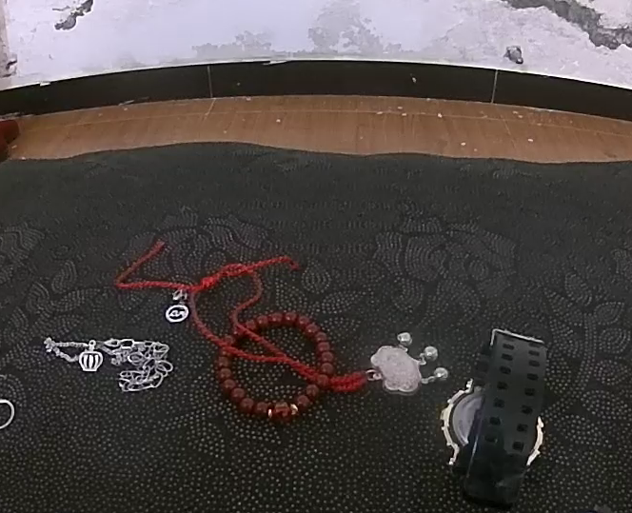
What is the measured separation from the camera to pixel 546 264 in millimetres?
358

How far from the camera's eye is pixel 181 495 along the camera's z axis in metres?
0.238

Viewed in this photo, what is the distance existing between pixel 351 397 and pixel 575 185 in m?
0.277

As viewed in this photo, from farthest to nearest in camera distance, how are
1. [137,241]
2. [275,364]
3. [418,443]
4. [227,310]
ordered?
[137,241]
[227,310]
[275,364]
[418,443]

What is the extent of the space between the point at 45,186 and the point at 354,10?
1.212 metres

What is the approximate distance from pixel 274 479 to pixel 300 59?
1.455 m

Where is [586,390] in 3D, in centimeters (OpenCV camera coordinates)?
(14.2, 6.6, 27.8)

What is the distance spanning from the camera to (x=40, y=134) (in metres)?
1.535

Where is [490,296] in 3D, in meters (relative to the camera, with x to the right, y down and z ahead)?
(0.102, 0.022, 0.333)

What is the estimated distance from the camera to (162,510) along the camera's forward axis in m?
0.231

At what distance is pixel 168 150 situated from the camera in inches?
18.83

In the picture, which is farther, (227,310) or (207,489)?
(227,310)

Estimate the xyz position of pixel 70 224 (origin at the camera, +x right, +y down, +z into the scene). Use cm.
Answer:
(-17.8, -2.8, 40.2)

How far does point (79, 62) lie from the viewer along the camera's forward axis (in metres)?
1.554

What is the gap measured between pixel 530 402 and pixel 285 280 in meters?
0.177

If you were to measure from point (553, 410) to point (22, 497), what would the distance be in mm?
265

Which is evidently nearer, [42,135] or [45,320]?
[45,320]

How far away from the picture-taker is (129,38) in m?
1.513

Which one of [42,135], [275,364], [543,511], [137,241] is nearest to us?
[543,511]

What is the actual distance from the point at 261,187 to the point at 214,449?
0.219m

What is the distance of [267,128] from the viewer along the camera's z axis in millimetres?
1455

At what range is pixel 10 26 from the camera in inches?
57.61

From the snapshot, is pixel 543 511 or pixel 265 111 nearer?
pixel 543 511
